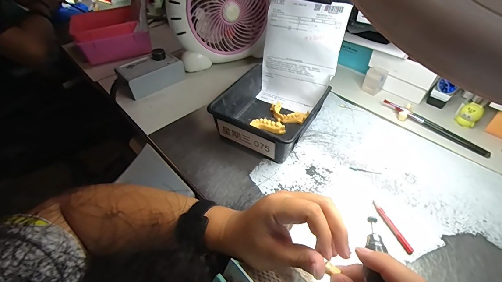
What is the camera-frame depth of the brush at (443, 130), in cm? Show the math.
Edge pixels: (382, 101), (490, 155)
True size across the line of sight ≈ 22.6 cm
Size in the image = √((490 - 382)² + (155 - 101)²) = 121 px
Focal length ≈ 260 px
Distance from the camera = focal length · true size / size in the image = 260 · 22.6 / 121 = 48.6 cm
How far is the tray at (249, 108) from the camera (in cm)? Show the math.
Edge pixels: (222, 92), (305, 132)
True size across the line of sight ≈ 16.9 cm
Size in the image = √((305 - 222)² + (132 - 92)²) = 92 px
Distance from the camera = focal length · true size / size in the image = 260 · 16.9 / 92 = 47.8 cm
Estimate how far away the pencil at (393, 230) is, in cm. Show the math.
Edge pixels: (372, 200), (412, 253)
True size across the line of sight ≈ 8.9 cm
Size in the image = √((412 - 372)² + (253 - 200)²) = 66 px
Distance from the camera = focal length · true size / size in the image = 260 · 8.9 / 66 = 35.1 cm
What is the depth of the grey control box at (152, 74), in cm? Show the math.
Edge pixels: (110, 94), (182, 62)
True size across the line of sight ≈ 17.8 cm
Size in the image = √((182 - 110)² + (94 - 62)²) = 79 px
Distance from the camera = focal length · true size / size in the image = 260 · 17.8 / 79 = 58.6 cm
